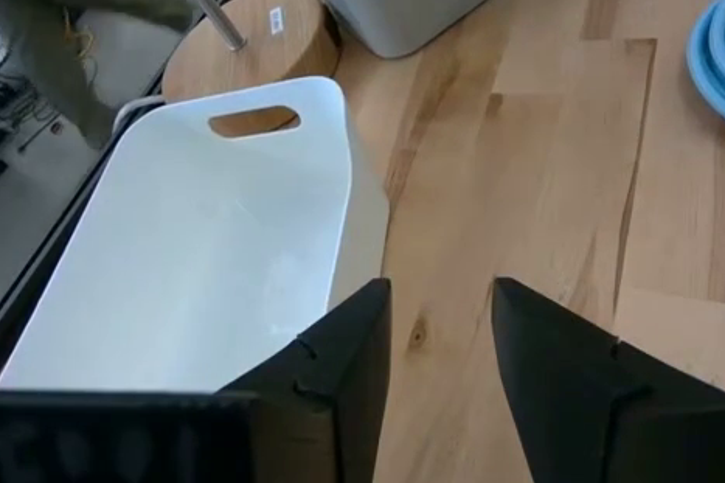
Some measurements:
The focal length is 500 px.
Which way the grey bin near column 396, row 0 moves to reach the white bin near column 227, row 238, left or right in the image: left.
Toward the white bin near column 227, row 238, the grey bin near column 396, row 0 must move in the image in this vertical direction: down.
